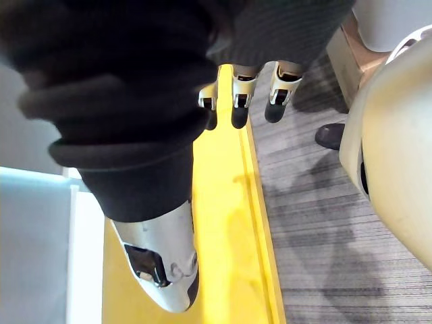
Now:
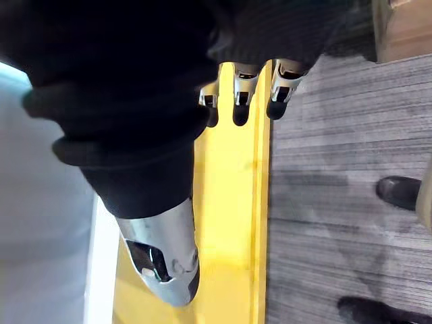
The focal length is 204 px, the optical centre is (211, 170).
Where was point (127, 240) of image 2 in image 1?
on the gripper
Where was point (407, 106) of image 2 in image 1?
hidden
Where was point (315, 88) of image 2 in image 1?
[301, 143]
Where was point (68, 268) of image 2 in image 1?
out of view
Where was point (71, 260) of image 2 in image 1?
out of view
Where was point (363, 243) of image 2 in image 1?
[409, 303]
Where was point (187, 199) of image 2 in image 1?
on the gripper
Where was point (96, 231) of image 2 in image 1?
out of view
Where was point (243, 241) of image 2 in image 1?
out of view
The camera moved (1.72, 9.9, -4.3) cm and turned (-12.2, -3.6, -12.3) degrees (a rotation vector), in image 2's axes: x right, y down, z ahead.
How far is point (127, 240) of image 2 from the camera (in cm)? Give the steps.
In image 1: it moves with the camera, so can't triangulate
Depth ≈ 8.2 cm
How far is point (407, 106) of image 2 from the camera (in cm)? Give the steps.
In image 1: hidden, so can't triangulate
Depth ≈ 48.1 cm
